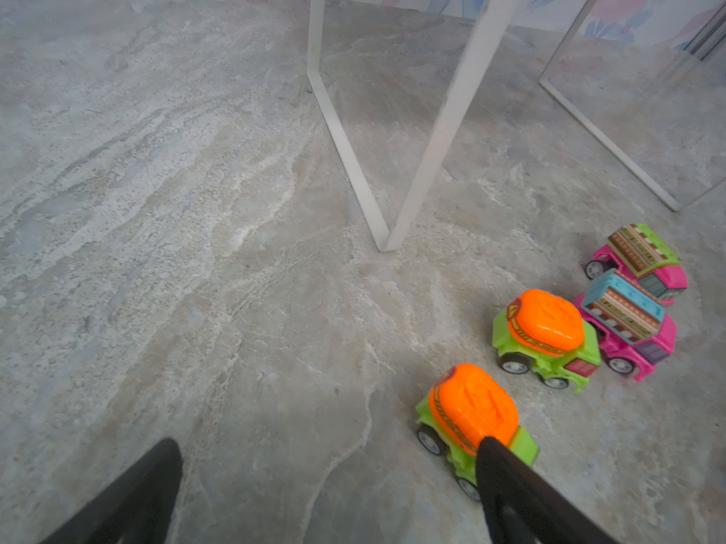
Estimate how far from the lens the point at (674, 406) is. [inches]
7.4
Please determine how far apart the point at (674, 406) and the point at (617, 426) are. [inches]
1.7
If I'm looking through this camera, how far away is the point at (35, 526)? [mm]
93
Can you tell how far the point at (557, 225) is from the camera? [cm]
25.4
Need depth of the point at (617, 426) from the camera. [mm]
173
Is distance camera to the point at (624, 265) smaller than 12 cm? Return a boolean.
false
